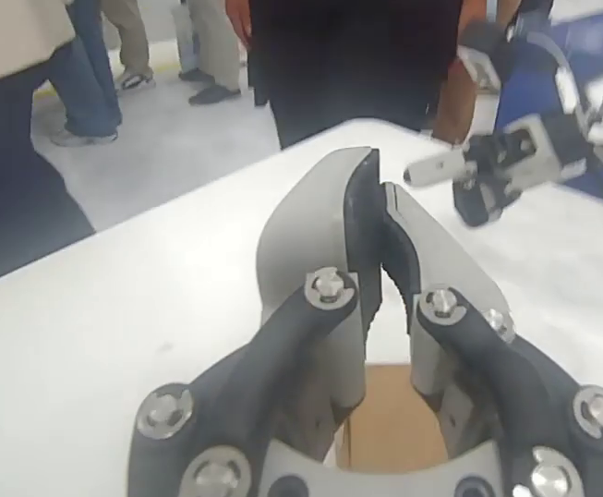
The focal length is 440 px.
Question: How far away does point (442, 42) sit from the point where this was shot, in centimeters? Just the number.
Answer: 81.3

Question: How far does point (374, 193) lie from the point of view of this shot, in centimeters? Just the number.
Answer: 12.3

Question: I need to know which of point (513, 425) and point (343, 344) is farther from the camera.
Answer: point (343, 344)

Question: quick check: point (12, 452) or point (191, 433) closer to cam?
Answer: point (191, 433)

